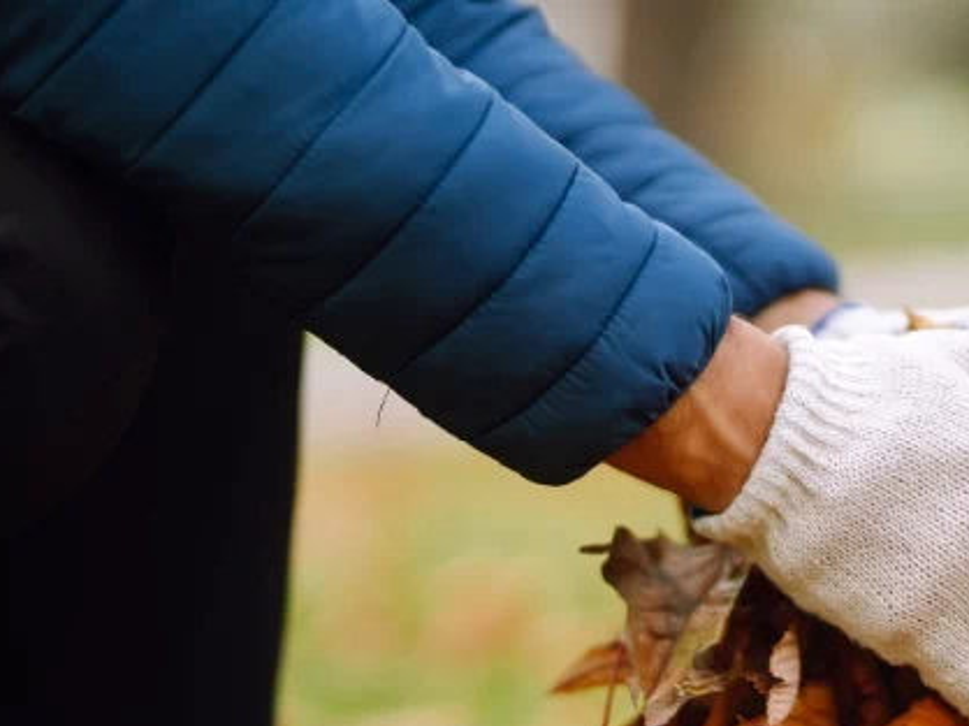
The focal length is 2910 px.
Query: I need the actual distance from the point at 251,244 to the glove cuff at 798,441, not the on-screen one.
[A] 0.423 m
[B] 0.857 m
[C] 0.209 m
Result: C
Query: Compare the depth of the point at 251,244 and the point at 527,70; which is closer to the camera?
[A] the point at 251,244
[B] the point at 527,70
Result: A
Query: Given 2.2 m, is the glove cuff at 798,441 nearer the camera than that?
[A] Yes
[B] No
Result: A
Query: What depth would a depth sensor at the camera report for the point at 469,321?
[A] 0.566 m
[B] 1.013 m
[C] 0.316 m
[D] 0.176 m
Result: B
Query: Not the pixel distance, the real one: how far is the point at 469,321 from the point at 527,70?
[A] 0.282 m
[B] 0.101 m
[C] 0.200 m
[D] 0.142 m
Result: A
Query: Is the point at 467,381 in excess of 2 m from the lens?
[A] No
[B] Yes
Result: A
